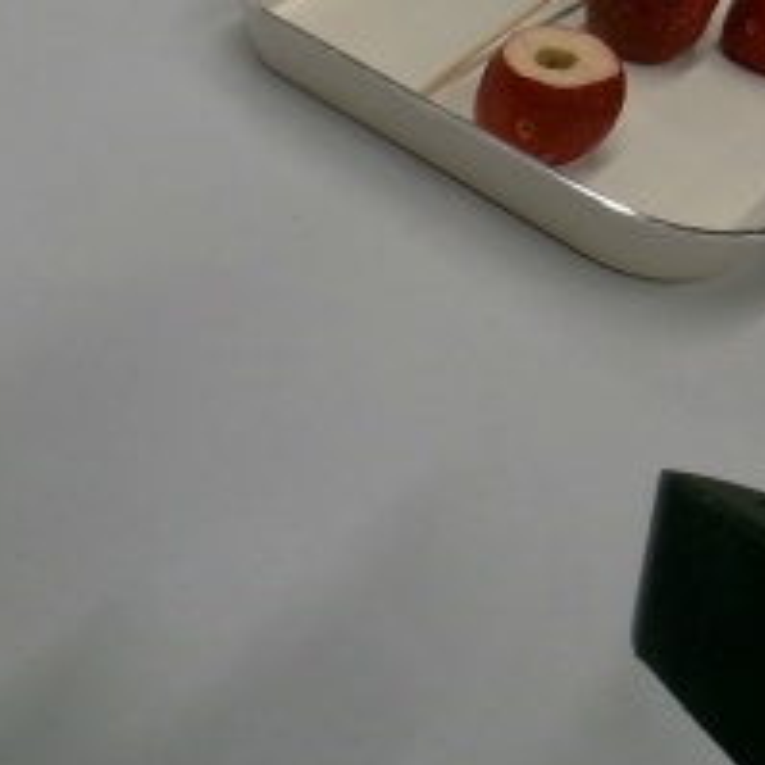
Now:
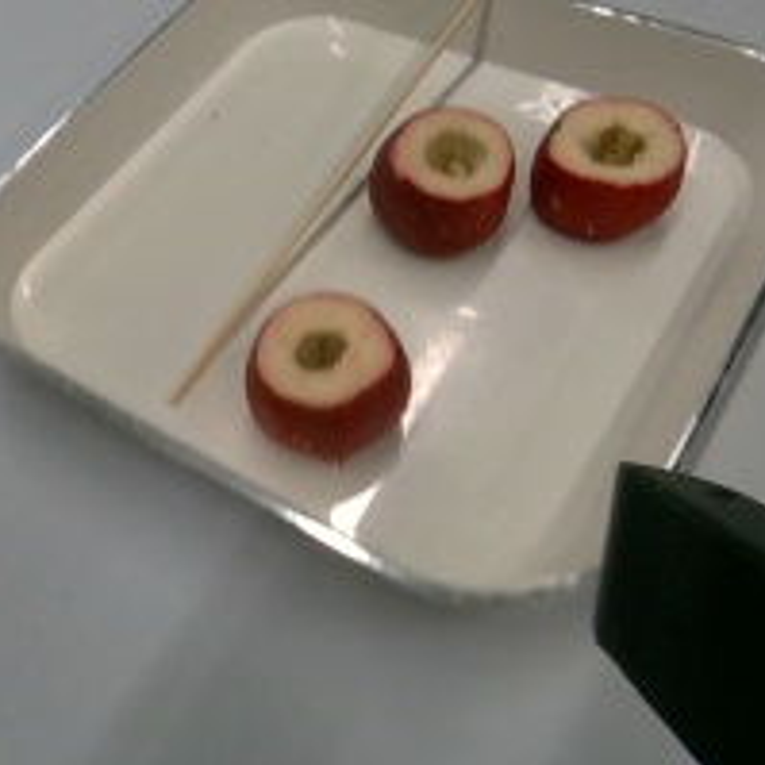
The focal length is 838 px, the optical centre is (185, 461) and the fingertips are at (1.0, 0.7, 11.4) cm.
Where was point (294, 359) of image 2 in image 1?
[533, 59]
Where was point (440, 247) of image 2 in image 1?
[643, 49]
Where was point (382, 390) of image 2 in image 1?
[606, 89]
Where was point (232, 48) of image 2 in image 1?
out of view
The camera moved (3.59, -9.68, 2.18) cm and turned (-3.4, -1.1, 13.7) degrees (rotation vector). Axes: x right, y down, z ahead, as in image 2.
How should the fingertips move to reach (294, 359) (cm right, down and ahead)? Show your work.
In image 1: (533, 59)
Lens distortion: small
With the camera's turn undone = (533, 59) rotated by (3.4, 1.1, -13.7) degrees = (448, -84)
Disparity in y = -84 − 359 = -443 px
Pixels from centre = -84 − 461 = -545 px
Depth = (focal length × move down − pixels from centre × move ahead) ÷ disparity = (838 × (-9.68) − (-545) × 2.18) ÷ (-443) = (-8111.84 − (-1188.1)) ÷ (-443) = -6923.74 ÷ (-443) = 15.6 cm
Right of the camera = (x − centre x) × depth ÷ focal length = (294 − 185) × 15.6 ÷ 838 = 2.0 cm
Down from the camera = (y − centre y) × depth ÷ focal length = (359 − 461) × 15.6 ÷ 838 = -1.9 cm
From the fingertips = (right, down, depth) − fingertips = (2.0, -1.9, 15.6) − (1.0, 0.7, 11.4) = (1.0, -2.6, 4.2) cm
Between the fingers? no
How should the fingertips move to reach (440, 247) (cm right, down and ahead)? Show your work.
In image 1: (643, 49)
Lens distortion: small
With the camera's turn undone = (643, 49) rotated by (3.4, 1.1, -13.7) degrees = (559, -124)
Disparity in y = -124 − 247 = -371 px
Pixels from centre = -124 − 461 = -585 px
Depth = (focal length × move down − pixels from centre × move ahead) ÷ disparity = (838 × (-9.68) − (-585) × 2.18) ÷ (-371) = (-8111.84 − (-1275.3)) ÷ (-371) = -6836.54 ÷ (-371) = 18.4 cm
Right of the camera = (x − centre x) × depth ÷ focal length = (440 − 185) × 18.4 ÷ 838 = 5.6 cm
Down from the camera = (y − centre y) × depth ÷ focal length = (247 − 461) × 18.4 ÷ 838 = -4.7 cm
From the fingertips = (right, down, depth) − fingertips = (5.6, -4.7, 18.4) − (1.0, 0.7, 11.4) = (4.6, -5.4, 7.0) cm
Between the fingers? no
